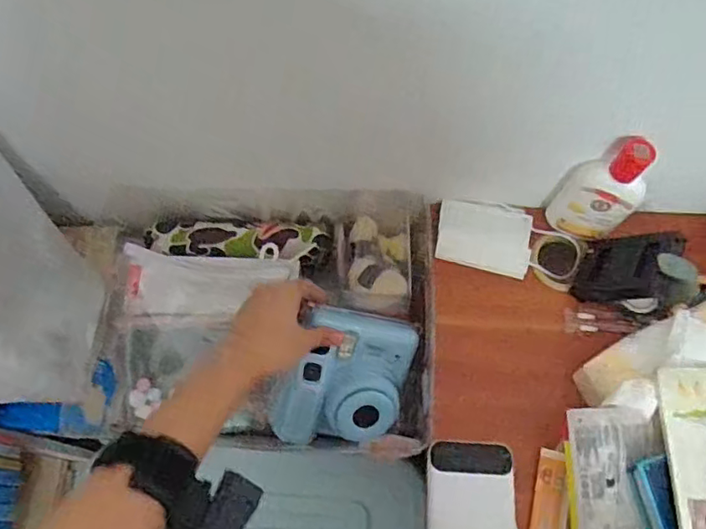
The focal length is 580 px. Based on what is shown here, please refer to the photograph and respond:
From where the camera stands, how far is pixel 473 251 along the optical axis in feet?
1.760

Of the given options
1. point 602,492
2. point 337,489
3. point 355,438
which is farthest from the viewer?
point 337,489

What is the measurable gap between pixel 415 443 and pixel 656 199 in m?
0.329

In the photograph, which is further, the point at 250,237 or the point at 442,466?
the point at 250,237

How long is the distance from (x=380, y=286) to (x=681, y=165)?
0.321 meters

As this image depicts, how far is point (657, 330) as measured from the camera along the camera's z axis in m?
0.476

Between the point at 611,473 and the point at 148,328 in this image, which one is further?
the point at 148,328

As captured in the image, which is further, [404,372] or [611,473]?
[404,372]

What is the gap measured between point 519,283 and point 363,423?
0.189m

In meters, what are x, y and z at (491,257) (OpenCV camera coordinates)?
(0.126, -0.006, 0.534)

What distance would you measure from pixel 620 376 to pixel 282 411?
0.276 m

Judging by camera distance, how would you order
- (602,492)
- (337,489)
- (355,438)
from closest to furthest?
1. (602,492)
2. (355,438)
3. (337,489)

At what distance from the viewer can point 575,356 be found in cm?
50.9

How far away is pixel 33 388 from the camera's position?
1.644 feet

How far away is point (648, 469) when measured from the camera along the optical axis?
1.407ft

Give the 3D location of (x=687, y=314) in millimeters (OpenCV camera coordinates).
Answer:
(266, 40, 465)

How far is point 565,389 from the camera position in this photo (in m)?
0.507

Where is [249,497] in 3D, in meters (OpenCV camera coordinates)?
(-0.065, 0.146, 0.364)

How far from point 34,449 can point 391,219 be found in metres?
0.397

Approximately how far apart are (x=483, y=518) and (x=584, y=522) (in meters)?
0.076

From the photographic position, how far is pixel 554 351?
1.687ft

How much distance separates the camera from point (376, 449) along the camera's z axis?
0.459m

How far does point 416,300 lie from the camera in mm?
530
